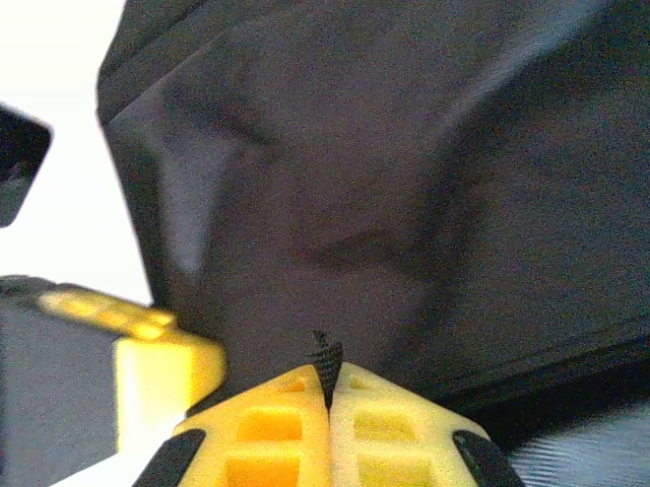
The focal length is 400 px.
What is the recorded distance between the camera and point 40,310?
4.66 inches

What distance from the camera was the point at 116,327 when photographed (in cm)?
12.8

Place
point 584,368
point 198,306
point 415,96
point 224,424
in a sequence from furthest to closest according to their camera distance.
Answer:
point 198,306, point 415,96, point 584,368, point 224,424

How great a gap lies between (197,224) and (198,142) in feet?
0.115

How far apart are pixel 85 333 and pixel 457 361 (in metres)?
0.109

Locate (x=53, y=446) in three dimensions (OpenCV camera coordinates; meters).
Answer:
(-0.080, 0.060, 0.117)

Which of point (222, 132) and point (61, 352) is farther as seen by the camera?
point (222, 132)

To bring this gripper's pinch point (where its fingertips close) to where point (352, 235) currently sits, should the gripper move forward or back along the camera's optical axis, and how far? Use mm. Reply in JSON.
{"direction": "forward", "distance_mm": 39}

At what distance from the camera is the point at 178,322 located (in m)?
0.161

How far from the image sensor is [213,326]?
0.153 metres

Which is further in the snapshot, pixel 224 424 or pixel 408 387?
pixel 408 387

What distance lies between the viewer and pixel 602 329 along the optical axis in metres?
0.099

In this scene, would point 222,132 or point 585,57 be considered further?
point 222,132

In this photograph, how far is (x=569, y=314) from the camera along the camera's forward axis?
0.337 ft

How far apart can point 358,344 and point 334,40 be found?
4.15 inches

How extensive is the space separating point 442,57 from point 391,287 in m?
0.072

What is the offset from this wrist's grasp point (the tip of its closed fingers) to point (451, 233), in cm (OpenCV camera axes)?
(3.7, -3.6, 2.4)

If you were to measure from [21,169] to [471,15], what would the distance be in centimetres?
15.9

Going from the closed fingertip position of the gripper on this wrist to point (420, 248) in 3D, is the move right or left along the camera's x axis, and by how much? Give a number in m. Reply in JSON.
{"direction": "right", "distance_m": 0.029}

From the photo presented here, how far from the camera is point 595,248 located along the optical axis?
0.334 feet

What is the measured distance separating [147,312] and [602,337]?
0.150 m

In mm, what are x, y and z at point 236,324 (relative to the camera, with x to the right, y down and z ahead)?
(-32, 30, 149)

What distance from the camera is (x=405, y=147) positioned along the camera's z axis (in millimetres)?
121

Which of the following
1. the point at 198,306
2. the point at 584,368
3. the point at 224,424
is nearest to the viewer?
the point at 224,424

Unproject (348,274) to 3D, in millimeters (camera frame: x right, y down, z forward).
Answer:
(9, 10, 134)

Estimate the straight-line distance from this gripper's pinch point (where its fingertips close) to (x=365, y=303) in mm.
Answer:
40

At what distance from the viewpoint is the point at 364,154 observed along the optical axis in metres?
0.130
